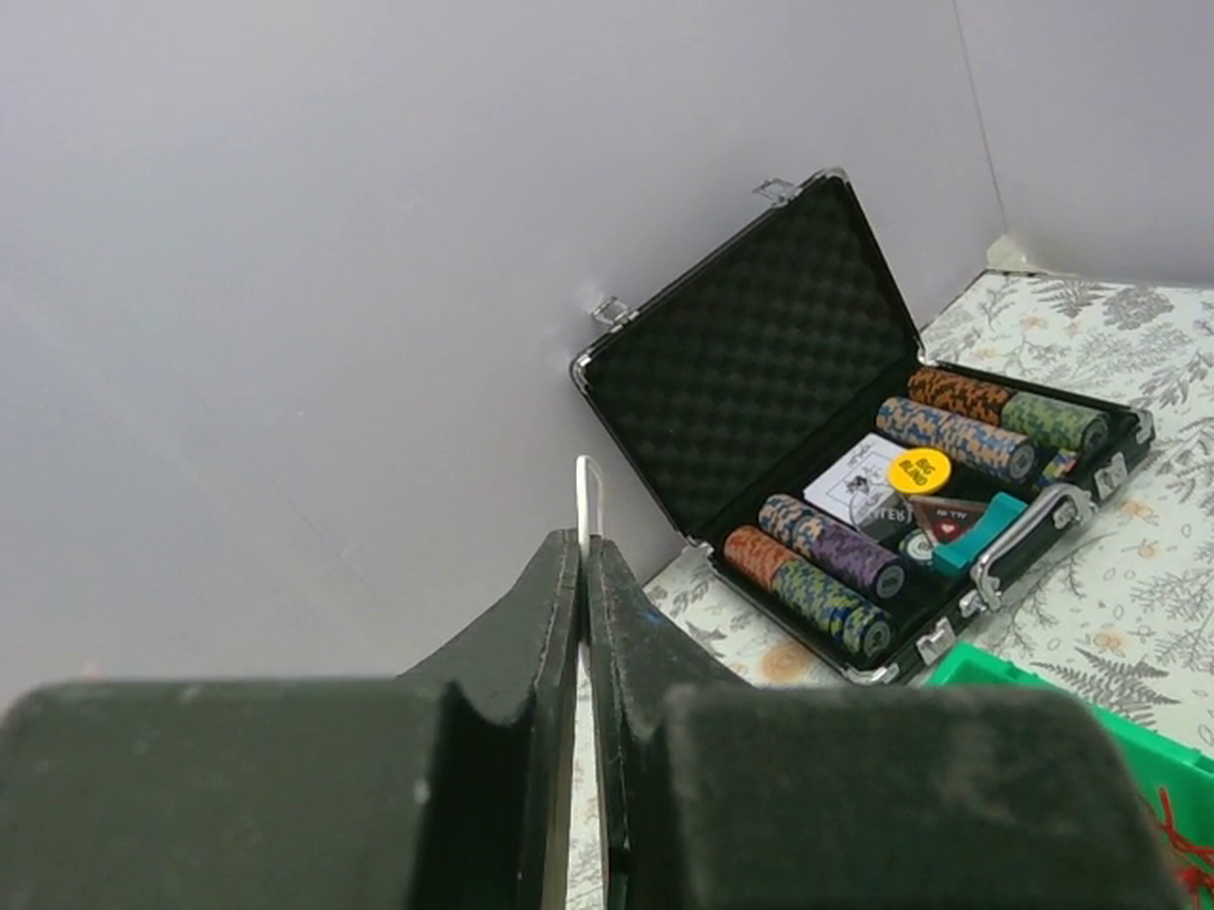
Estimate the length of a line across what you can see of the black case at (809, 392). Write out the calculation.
Physical size ≈ 33.9 cm
Endpoints: (674, 282), (1025, 569)
Apparent size = sqrt((1025 - 674)^2 + (569 - 282)^2) = 453 px
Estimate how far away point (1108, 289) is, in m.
0.713
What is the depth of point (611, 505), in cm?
69.3
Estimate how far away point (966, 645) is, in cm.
42.7
